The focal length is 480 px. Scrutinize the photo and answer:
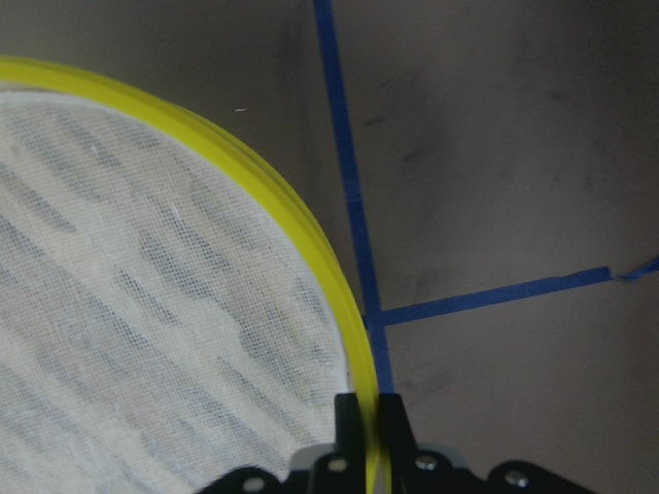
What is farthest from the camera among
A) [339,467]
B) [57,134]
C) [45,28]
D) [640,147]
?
[640,147]

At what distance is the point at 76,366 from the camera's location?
0.221 metres

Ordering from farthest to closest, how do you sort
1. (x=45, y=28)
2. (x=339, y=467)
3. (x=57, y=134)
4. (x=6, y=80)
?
(x=45, y=28) > (x=57, y=134) > (x=6, y=80) > (x=339, y=467)

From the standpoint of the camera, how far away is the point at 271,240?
19.7cm

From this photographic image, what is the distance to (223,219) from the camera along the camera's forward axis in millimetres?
203

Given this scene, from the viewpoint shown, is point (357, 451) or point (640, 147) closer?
point (357, 451)

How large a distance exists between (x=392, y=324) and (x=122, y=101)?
21.0 centimetres

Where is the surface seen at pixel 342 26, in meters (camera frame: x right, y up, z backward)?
(0.006, 0.125, -0.271)

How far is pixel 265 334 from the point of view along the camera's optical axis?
0.209 metres

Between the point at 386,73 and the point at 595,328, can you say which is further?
the point at 595,328

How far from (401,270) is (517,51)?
145 mm

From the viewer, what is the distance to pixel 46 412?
22.2cm

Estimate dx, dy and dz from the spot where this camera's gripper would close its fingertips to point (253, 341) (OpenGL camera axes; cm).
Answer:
(-4.6, 1.6, -5.1)

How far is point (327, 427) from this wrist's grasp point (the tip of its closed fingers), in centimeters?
4.3

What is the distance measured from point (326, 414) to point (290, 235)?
0.088 metres

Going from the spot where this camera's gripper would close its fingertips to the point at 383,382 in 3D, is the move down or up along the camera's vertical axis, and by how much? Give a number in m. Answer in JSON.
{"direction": "down", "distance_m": 0.029}

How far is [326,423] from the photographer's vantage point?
0.197m

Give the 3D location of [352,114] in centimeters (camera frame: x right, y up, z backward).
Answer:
(1.2, 7.7, -27.9)

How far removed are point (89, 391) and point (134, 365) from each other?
0.081ft

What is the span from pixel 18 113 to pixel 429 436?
0.290 meters

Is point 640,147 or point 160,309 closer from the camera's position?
point 160,309

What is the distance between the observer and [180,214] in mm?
207

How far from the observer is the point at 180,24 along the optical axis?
10.48 inches

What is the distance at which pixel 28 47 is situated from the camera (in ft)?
0.866

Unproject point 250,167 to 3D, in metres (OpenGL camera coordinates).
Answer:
(-0.024, 0.024, -0.143)

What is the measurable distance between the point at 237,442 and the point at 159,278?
0.082 metres

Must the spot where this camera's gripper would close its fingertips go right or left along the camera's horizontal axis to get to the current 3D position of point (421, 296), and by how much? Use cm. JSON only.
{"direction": "right", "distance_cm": 4.4}
